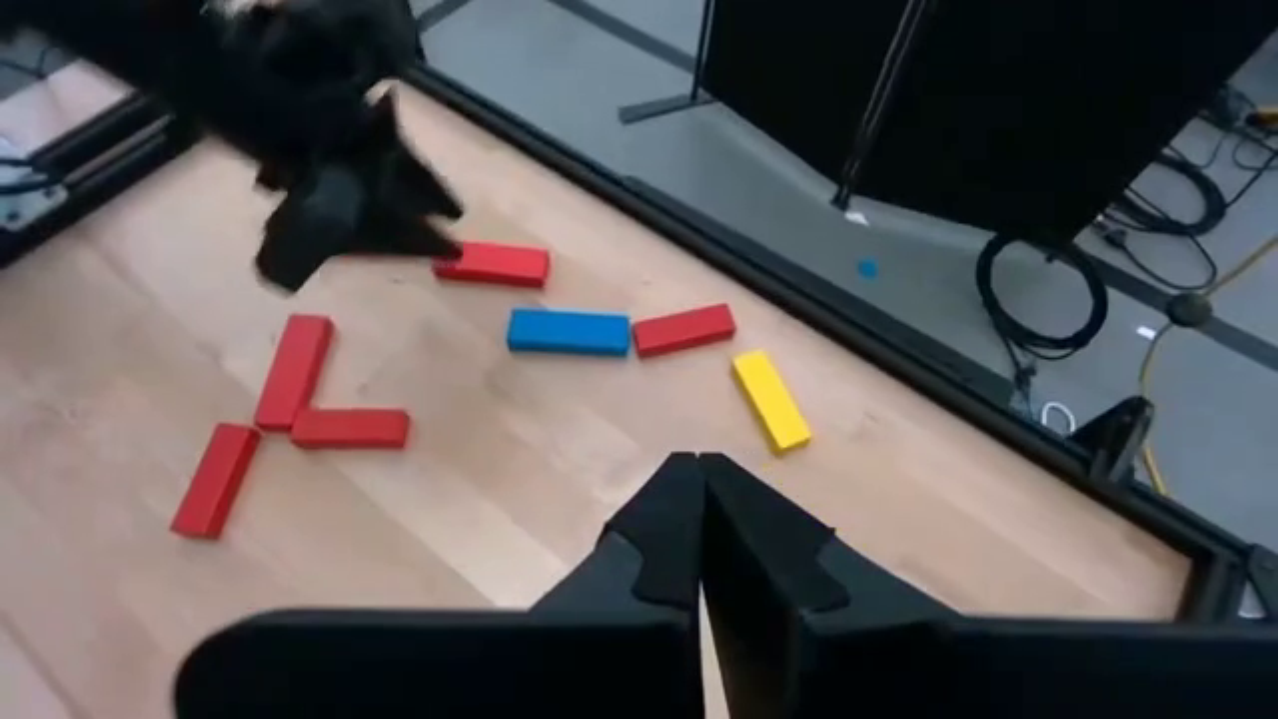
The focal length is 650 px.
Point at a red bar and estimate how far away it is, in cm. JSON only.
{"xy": [693, 328], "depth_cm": 48.6}
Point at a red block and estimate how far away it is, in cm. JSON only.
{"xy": [228, 452], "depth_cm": 43.3}
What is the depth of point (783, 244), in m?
1.595
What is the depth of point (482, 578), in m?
0.411
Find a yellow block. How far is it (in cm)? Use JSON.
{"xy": [761, 382], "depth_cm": 46.5}
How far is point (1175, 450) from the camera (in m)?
1.348
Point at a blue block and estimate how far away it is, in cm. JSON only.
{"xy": [548, 330], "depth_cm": 48.3}
